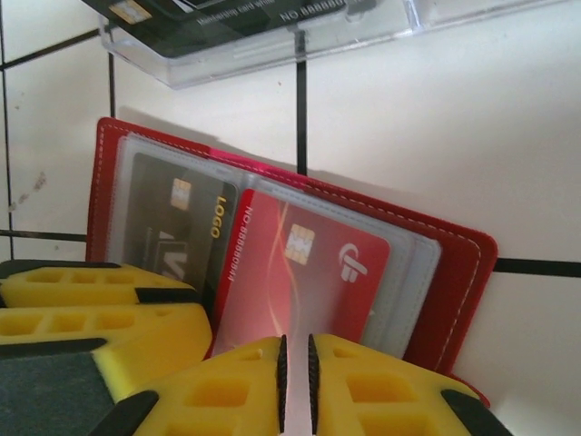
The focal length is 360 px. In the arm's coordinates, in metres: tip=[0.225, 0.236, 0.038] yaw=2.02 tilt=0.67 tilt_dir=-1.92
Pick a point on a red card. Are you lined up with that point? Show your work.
Red card: at (309, 272)
Going straight down, the gripper lands at: (322, 337)
Gap right in the picture ≈ -0.004 m
Gap up in the picture ≈ 0.019 m
Picture right, in the arm's axes = (cos(yaw), sin(yaw)) = (cos(2.02), sin(2.02)) = (-0.434, 0.901)
Picture up, in the arm's axes = (-sin(yaw), cos(yaw)) = (-0.901, -0.434)
Move = gap right × picture right + gap up × picture up = -0.004 × (-0.434, 0.901) + 0.019 × (-0.901, -0.434) = (-0.015, -0.012) m
Target = tip + move = (0.225, 0.236) + (-0.015, -0.012) = (0.210, 0.224) m
Distance to move = √((-0.015)² + (-0.012)²) = 0.019 m
Lined up (within 0.02 m)? 0.019 < 0.02, so yes
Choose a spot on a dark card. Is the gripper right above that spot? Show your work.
Dark card: at (200, 14)
Going straight down, the gripper lands at: (322, 337)
Gap right in the picture ≈ -0.037 m
Gap up in the picture ≈ 0.101 m
Picture right, in the arm's axes = (cos(yaw), sin(yaw)) = (cos(2.02), sin(2.02)) = (-0.434, 0.901)
Picture up, in the arm's axes = (-sin(yaw), cos(yaw)) = (-0.901, -0.434)
Move = gap right × picture right + gap up × picture up = -0.037 × (-0.434, 0.901) + 0.101 × (-0.901, -0.434) = (-0.075, -0.077) m
Target = tip + move = (0.225, 0.236) + (-0.075, -0.077) = (0.150, 0.159) m
Distance to move = √((-0.075)² + (-0.077)²) = 0.107 m
Lined up (within 0.02 m)? 0.107 ≥ 0.02, so no
